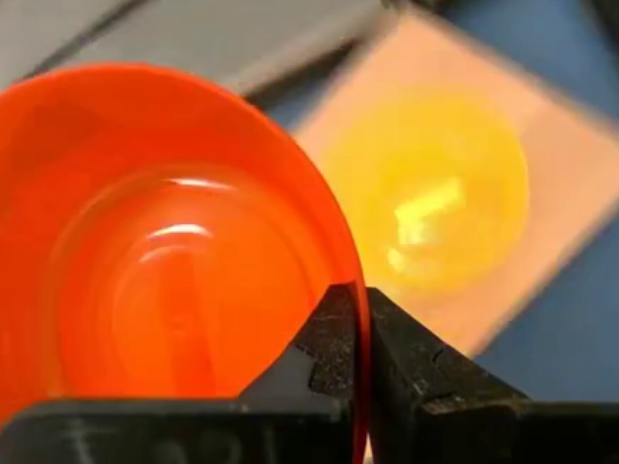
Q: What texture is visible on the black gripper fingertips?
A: Rough, speckled texture
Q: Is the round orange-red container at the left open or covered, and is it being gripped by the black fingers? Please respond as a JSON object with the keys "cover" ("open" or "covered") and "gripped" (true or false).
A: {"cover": "open", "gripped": true}
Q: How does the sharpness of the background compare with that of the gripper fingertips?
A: The background is noticeably blurred, whereas the gripper fingertips are in sharper focus.
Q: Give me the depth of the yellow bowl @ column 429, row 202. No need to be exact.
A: 29 cm
